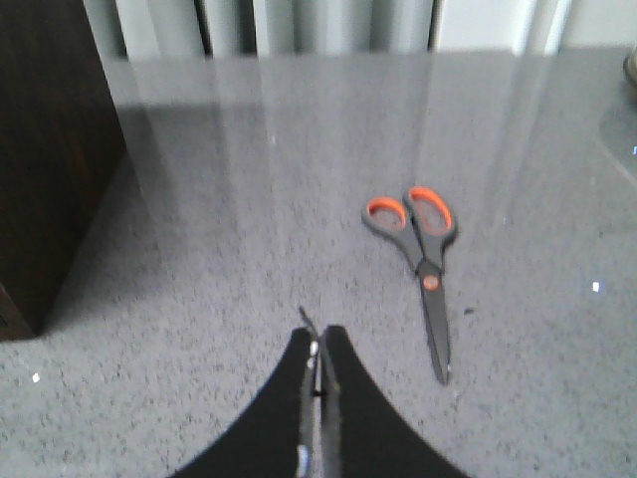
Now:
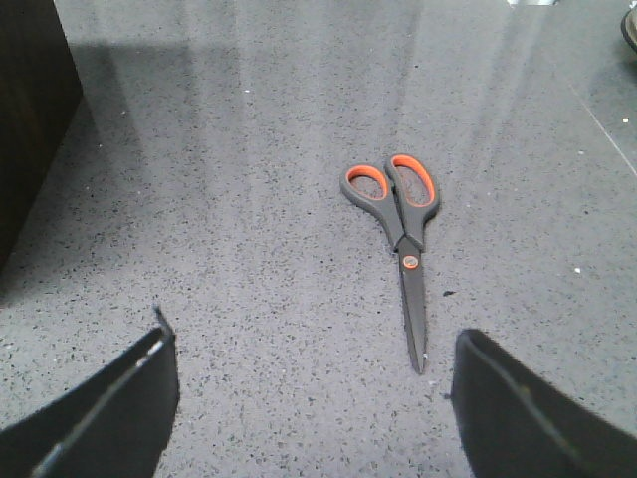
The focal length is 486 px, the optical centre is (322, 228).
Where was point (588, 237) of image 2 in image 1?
[604, 257]
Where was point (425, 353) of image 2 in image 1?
[449, 366]
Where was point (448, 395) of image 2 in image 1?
[472, 405]
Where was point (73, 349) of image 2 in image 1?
[118, 367]
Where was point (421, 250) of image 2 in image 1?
[441, 272]
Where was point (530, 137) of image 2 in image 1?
[542, 169]
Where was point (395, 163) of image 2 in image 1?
[413, 196]
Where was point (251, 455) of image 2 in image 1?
hidden
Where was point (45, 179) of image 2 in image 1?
[93, 221]
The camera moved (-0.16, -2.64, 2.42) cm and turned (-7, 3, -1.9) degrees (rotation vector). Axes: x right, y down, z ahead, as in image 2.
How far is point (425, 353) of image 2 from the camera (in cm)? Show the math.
Same point in image 1: (449, 366)
Lens distortion: small
Corrected for the turn = (449, 366) rotated by (7, -3, 1.9) degrees = (416, 306)
Disparity in y = 306 - 353 = -47 px
Pixels from centre = 306 - 228 = 78 px
Depth = (focal length · move down - pixels from centre · move ahead) / disparity = (486 · (-2.64) - 78 · 2.42) / (-47) = (-1283.04 - 188.76) / (-47) = -1471.8 / (-47) = 31.3 cm
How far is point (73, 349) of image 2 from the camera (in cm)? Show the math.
Same point in image 1: (118, 367)
Lens distortion: small
Corrected for the turn = (118, 367) rotated by (7, -3, 1.9) degrees = (90, 300)
Disparity in y = 300 - 349 = -49 px
Pixels from centre = 300 - 228 = 72 px
Depth = (focal length · move down - pixels from centre · move ahead) / disparity = (486 · (-2.64) - 72 · 2.42) / (-49) = (-1283.04 - 174.24) / (-49) = -1457.28 / (-49) = 29.7 cm
